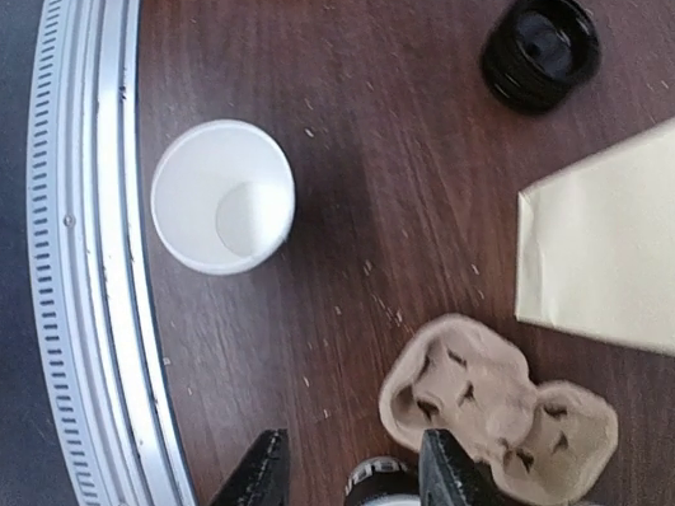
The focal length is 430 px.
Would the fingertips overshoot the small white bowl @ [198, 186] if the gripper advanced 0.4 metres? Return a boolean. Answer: true
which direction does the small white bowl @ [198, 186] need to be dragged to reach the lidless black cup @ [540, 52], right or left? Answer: right
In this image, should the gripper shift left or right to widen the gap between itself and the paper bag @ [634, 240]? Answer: left
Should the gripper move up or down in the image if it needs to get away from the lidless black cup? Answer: down
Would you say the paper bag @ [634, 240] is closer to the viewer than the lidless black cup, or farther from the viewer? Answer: closer
